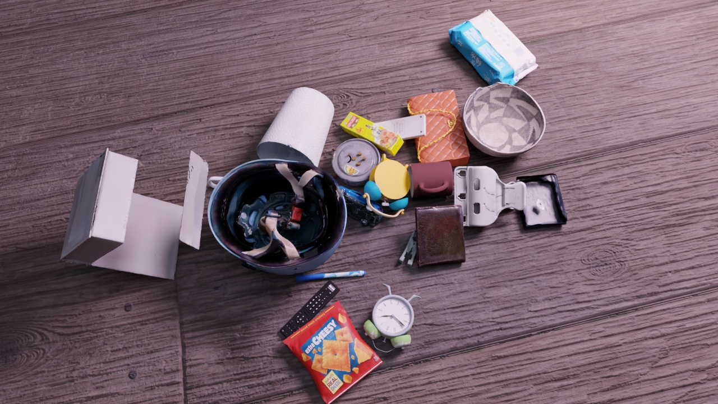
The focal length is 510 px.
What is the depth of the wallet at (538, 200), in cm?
108.7
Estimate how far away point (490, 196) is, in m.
1.023
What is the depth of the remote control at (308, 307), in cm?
101.9
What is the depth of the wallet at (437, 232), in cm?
104.0
